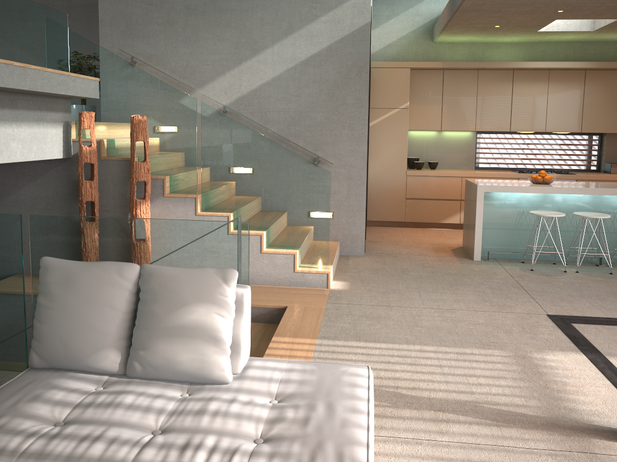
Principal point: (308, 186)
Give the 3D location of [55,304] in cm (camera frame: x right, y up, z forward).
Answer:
(-114, -53, 239)

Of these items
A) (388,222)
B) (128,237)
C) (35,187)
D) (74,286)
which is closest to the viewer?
(74,286)

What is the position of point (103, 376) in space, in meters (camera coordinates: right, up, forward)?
(-0.92, -0.86, 2.39)

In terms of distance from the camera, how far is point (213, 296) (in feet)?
7.70

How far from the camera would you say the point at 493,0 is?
5.85m

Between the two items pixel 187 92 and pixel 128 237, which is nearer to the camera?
pixel 128 237

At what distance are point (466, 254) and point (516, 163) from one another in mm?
2921

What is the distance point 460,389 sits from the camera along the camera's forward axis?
123 inches

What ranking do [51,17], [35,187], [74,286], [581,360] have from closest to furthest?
1. [74,286]
2. [581,360]
3. [51,17]
4. [35,187]

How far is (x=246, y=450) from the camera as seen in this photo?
5.97ft

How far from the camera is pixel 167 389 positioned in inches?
89.8

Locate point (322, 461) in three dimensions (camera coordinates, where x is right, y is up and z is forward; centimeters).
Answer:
(5, -91, 176)

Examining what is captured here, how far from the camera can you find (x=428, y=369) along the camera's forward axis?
338 cm

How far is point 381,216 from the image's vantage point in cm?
840

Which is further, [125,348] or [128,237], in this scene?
[128,237]

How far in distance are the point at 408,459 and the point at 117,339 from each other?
4.70 ft

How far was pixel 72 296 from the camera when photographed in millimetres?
2392

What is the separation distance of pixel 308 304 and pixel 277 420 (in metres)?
2.60

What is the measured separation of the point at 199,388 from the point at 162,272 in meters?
0.54

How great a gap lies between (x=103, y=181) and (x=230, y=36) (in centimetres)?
234

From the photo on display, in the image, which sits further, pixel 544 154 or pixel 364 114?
pixel 544 154

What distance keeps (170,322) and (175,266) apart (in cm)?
77

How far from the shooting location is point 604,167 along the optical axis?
335 inches
